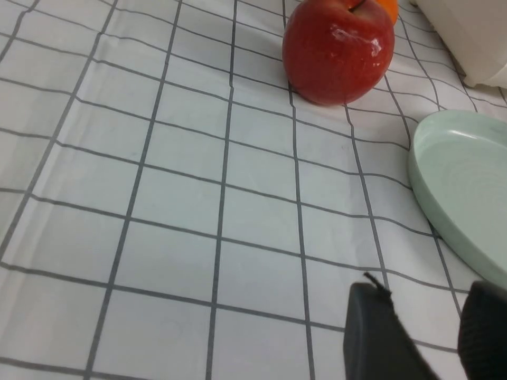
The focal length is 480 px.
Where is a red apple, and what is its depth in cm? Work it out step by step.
Position in the image: (337, 50)
Edge pixels: (282, 53), (393, 53)
Size in pixels = 393 - 282 = 111 px
Real size ≈ 7.7 cm
Depth = focal length × real size / size in pixels = 480 × 7.7 / 111 = 33.3 cm
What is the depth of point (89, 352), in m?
0.18
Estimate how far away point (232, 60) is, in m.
0.36
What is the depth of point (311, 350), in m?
0.22
